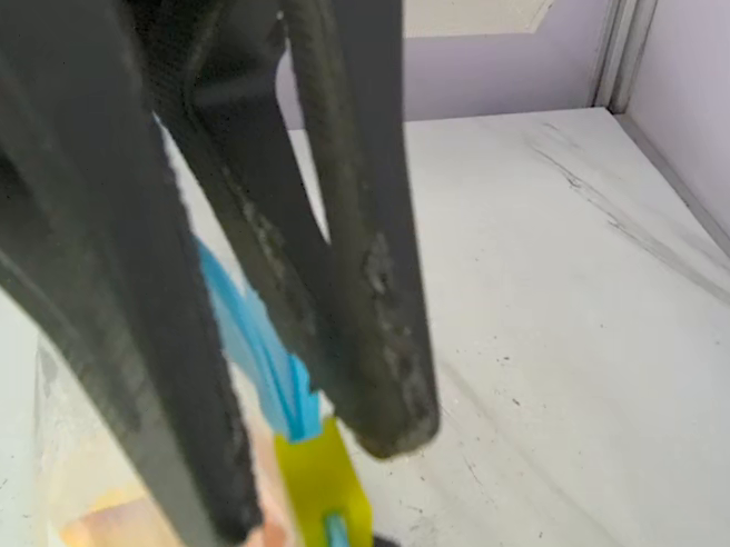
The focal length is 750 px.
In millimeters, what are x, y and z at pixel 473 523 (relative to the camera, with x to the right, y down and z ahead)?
(62, 132, 468)

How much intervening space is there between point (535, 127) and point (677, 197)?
152 mm

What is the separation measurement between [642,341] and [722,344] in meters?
0.059

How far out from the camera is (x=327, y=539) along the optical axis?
0.092 meters

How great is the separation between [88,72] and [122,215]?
0.043 feet

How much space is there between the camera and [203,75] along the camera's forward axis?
116mm

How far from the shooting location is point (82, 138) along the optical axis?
6.9 centimetres

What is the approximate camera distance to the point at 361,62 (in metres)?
0.086

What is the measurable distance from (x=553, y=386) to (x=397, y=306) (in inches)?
18.58

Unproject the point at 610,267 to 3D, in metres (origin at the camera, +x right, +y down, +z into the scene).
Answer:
(0.199, -0.009, 0.627)

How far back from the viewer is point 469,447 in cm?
50.2

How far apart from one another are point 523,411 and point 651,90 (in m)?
0.416

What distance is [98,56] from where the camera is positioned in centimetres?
7.0

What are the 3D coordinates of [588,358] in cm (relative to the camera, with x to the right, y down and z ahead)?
(15.8, 5.3, 55.8)

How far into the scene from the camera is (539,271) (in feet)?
2.022

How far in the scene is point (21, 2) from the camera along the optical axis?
0.065 m

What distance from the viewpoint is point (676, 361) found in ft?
1.840
